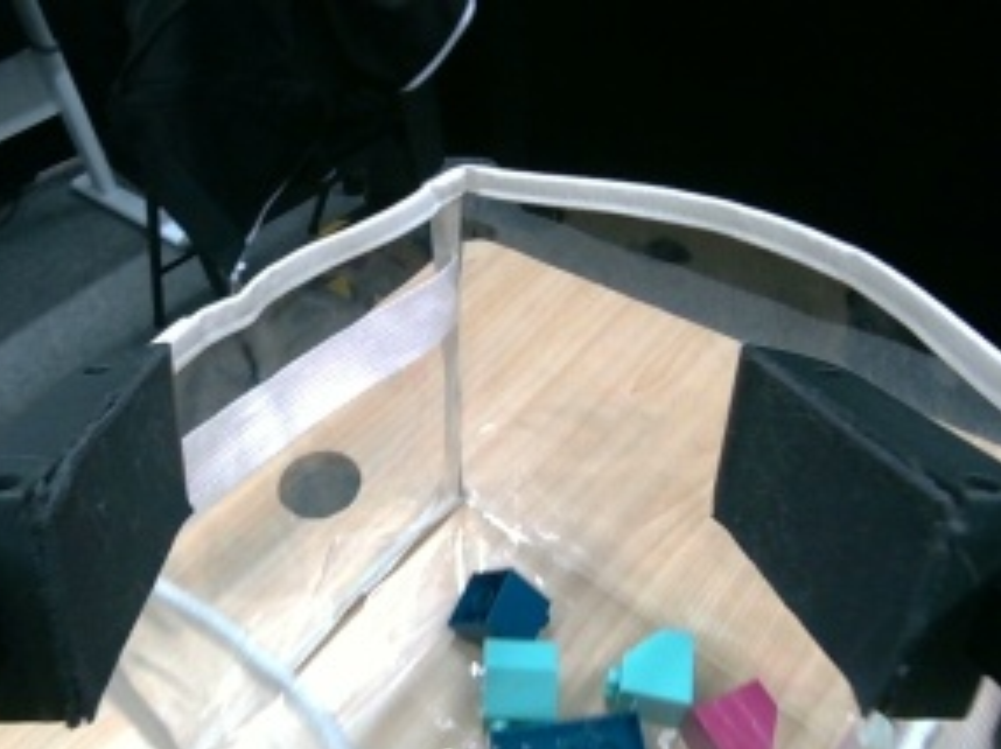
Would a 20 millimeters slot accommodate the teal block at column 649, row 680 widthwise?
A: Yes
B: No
B
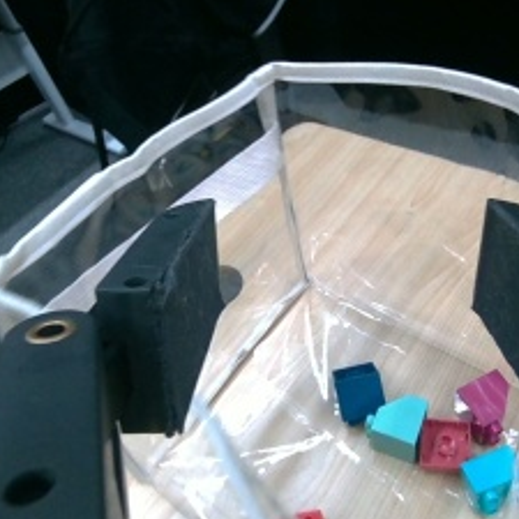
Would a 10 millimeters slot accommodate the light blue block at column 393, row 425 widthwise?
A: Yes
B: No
B
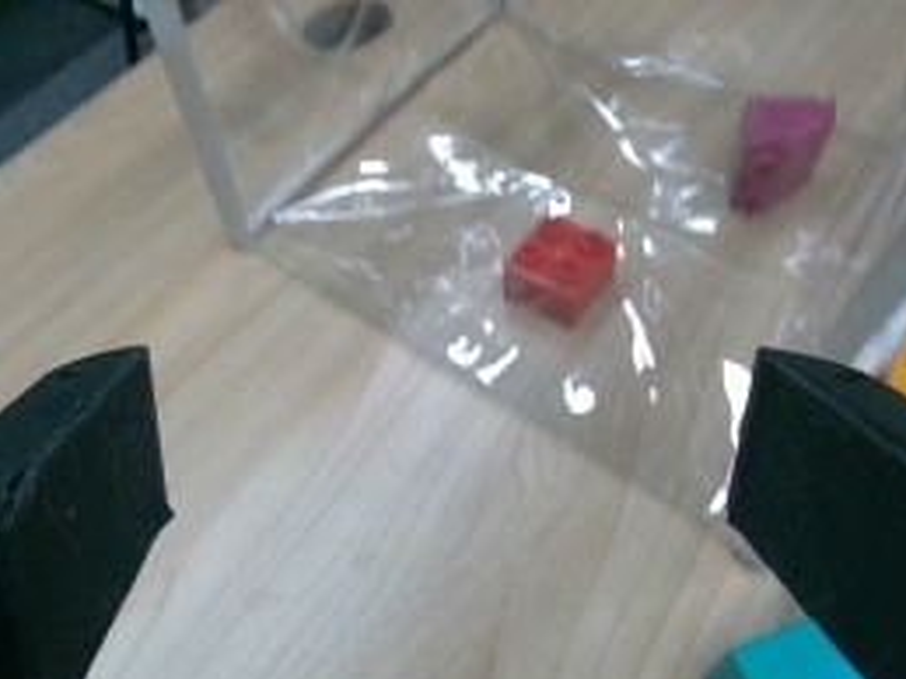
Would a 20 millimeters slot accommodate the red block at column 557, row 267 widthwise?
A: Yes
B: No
B
